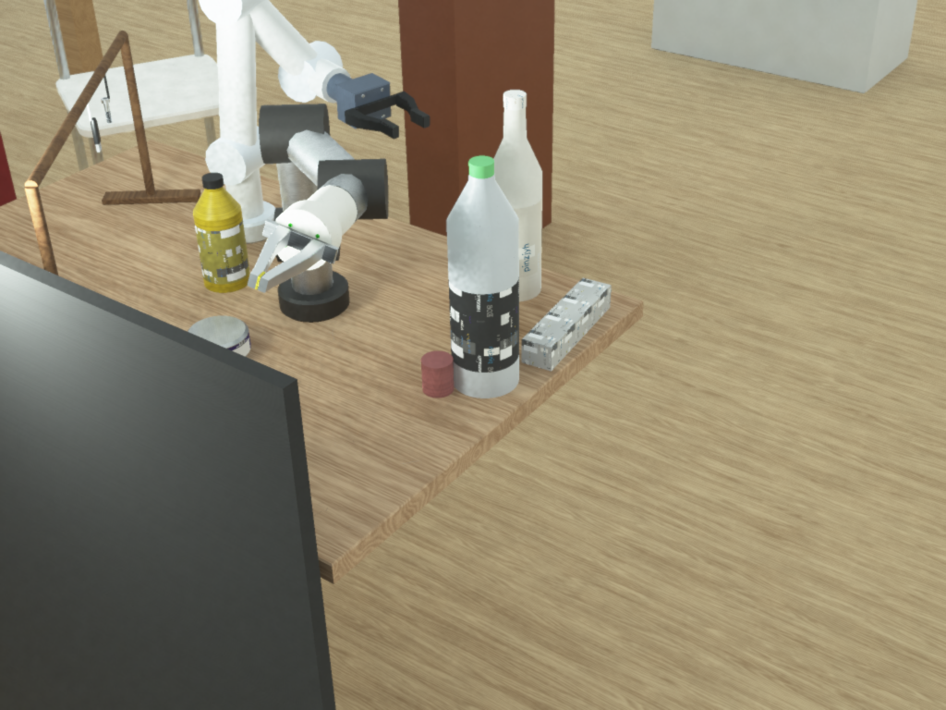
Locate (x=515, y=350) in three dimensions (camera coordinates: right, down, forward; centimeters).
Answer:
(5.5, -0.5, 160.4)

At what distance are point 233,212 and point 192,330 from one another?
201 mm

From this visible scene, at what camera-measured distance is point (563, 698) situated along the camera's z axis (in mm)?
2189

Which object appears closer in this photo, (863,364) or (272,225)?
(272,225)

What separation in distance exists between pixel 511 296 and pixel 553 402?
1402mm

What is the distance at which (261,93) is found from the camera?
4599 millimetres

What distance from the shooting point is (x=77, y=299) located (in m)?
1.33

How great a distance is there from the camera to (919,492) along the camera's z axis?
263.4cm

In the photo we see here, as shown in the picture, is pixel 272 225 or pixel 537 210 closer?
pixel 272 225

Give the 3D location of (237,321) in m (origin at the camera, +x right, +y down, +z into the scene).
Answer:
(-0.322, -0.046, 1.719)

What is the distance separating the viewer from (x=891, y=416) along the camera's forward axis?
2.86m

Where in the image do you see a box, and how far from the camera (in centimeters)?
[565, 324], 168.8 centimeters

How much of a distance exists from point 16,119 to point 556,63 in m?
1.99

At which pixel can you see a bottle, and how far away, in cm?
(221, 238), 180.5 cm

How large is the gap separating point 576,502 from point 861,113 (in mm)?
2341

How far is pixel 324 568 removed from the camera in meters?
1.37

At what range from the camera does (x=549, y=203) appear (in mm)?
3643

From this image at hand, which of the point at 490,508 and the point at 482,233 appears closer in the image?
the point at 482,233

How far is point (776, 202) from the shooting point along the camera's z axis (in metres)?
3.77
